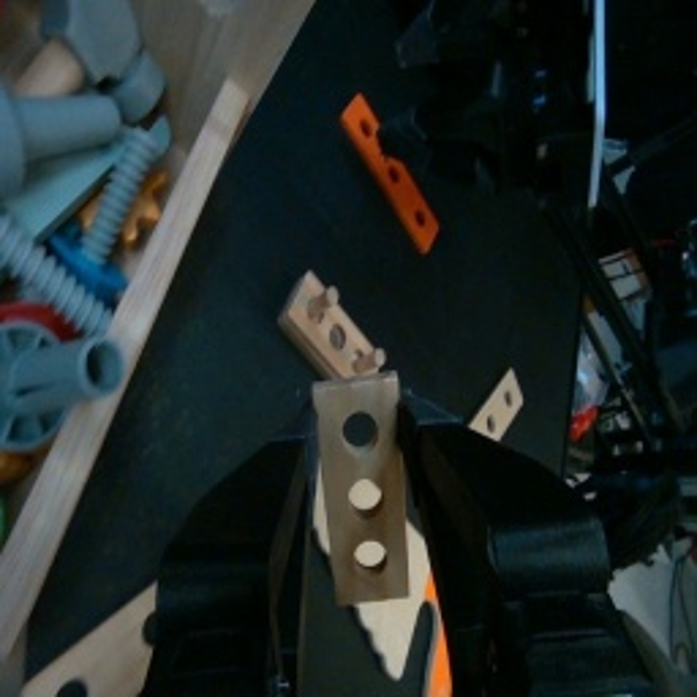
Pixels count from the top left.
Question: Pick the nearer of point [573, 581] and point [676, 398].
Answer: Should be point [573, 581].

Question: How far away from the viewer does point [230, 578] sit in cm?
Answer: Roughly 7.0 cm from the viewpoint.

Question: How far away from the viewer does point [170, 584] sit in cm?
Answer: Estimated at 6.9 cm.

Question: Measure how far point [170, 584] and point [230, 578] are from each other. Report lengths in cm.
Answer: 1.0 cm

